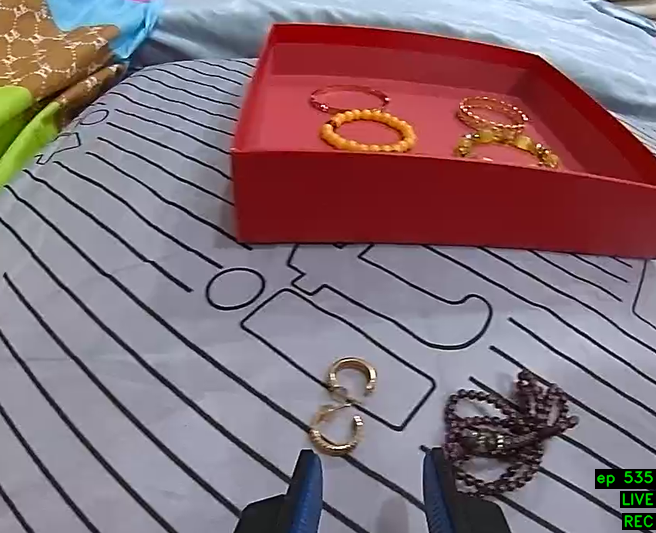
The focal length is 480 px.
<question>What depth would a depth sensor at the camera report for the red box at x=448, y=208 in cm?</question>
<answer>21.2 cm</answer>
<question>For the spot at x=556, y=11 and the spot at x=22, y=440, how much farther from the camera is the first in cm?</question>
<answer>67.8 cm</answer>
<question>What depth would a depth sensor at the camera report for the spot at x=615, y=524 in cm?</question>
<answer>12.7 cm</answer>
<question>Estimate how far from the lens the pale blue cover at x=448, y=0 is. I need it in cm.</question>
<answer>62.2 cm</answer>
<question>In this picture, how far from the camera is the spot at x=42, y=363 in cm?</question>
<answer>16.5 cm</answer>
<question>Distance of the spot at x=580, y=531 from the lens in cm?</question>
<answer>12.6 cm</answer>
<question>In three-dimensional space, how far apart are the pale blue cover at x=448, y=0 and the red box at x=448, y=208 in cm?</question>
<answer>57.2 cm</answer>
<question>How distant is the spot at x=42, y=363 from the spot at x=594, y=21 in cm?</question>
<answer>115.8 cm</answer>
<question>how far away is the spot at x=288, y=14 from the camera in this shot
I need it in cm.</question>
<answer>48.3 cm</answer>
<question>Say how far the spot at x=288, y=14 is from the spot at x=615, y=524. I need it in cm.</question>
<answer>53.9 cm</answer>
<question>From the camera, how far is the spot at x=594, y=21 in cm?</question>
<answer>85.2 cm</answer>
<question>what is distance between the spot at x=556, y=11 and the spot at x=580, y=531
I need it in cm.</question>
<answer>102.1 cm</answer>
